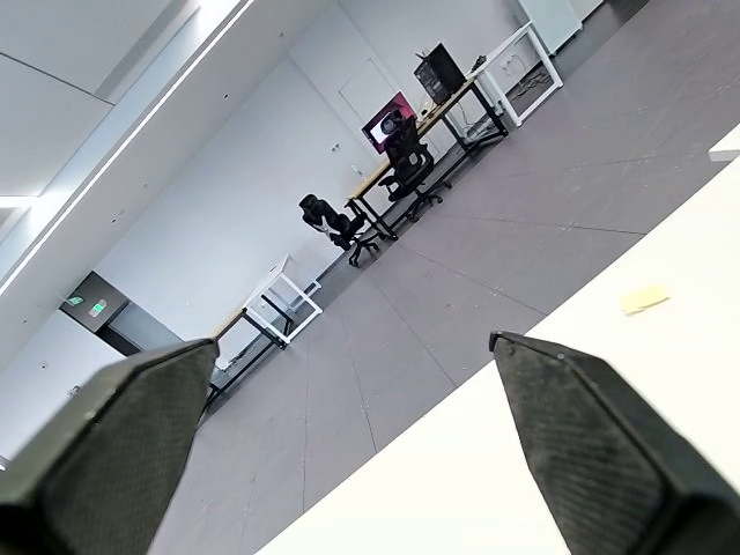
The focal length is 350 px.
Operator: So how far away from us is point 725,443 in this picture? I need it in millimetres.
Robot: about 222mm
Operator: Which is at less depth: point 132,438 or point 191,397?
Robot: point 132,438
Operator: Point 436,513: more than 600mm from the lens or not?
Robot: no
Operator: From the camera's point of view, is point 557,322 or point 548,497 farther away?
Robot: point 557,322
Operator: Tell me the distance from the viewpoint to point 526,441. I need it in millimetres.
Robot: about 85mm
